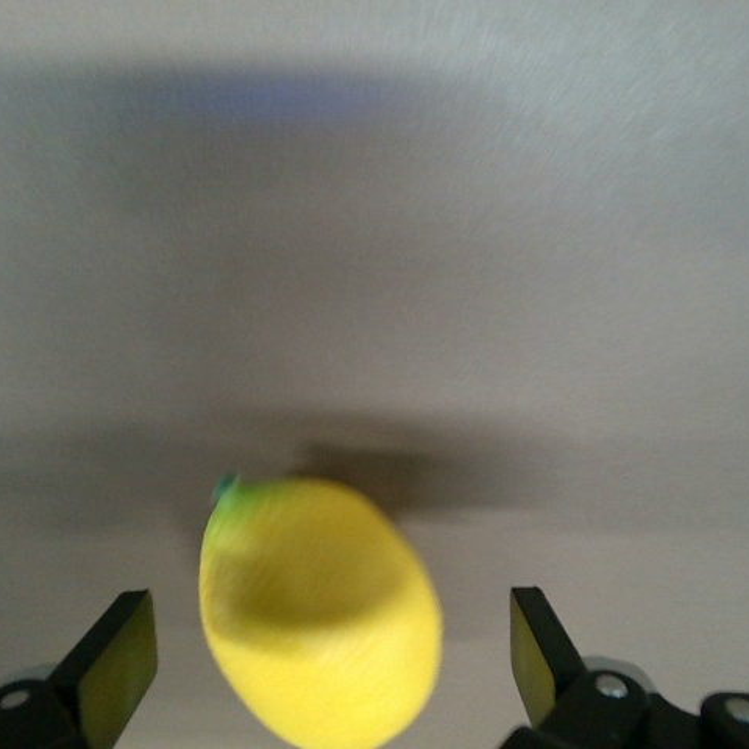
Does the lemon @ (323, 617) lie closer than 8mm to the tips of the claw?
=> Nope
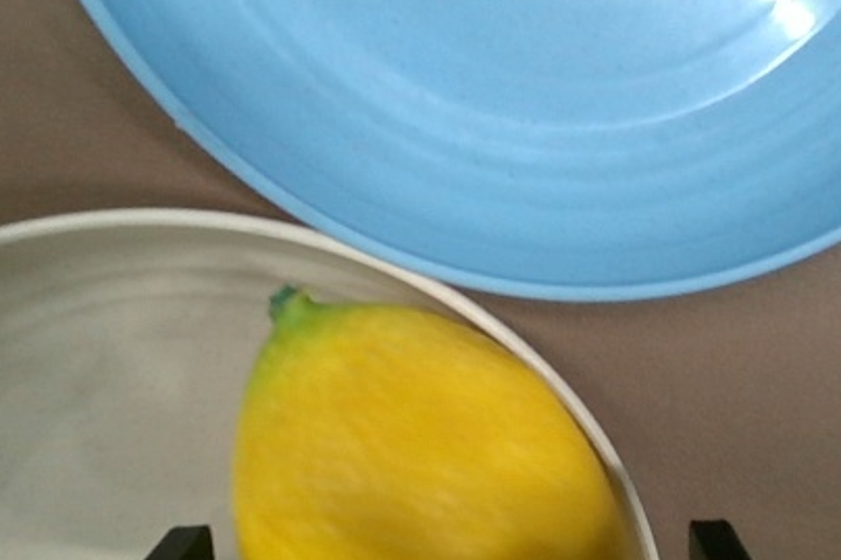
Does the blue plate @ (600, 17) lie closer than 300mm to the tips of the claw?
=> Yep
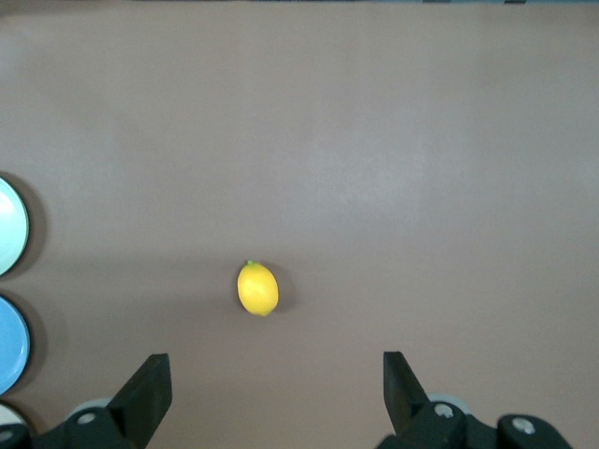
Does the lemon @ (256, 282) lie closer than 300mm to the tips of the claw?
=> Nope
